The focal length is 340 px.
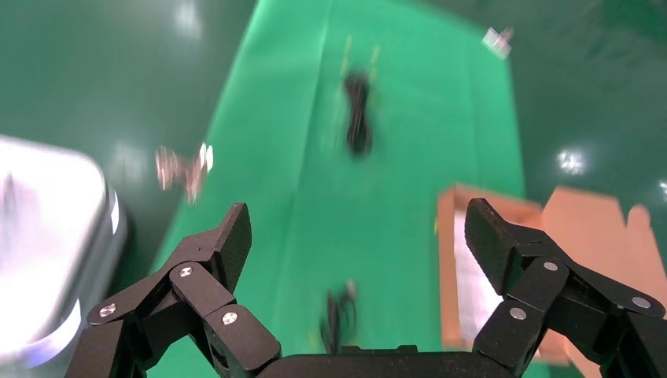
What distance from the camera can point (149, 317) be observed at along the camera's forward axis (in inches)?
3.52

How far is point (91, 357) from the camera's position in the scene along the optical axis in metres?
0.073

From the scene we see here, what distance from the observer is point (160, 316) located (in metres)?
0.092

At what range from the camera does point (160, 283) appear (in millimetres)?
98

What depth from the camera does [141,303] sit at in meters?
0.089
